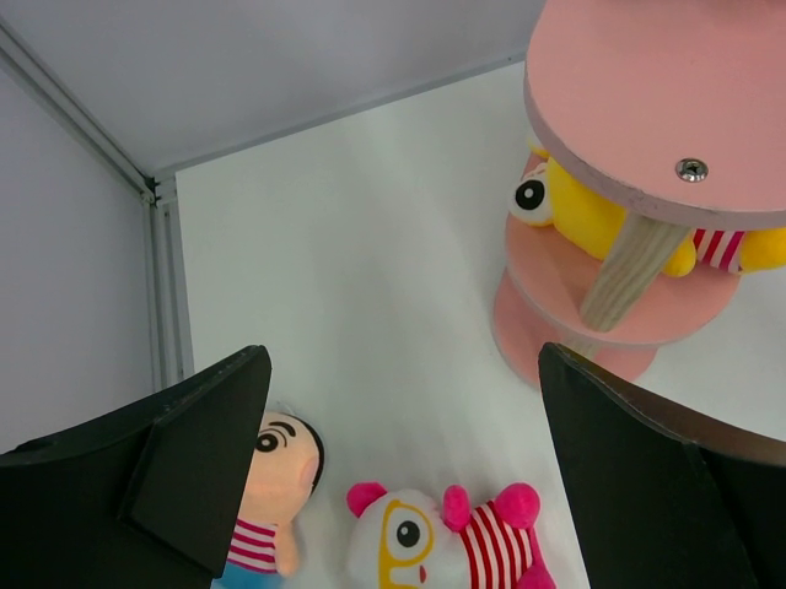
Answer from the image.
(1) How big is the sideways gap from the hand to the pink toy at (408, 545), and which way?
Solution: right by 0.6 centimetres
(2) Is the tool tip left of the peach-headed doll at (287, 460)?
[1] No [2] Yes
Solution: 1
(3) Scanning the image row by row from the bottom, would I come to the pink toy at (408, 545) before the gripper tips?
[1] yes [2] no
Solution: 1
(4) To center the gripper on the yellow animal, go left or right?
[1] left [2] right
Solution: 2
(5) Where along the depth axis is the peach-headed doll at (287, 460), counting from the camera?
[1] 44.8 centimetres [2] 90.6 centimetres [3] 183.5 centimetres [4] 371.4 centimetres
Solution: 1
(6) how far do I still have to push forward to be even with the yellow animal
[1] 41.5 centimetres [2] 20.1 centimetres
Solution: 2
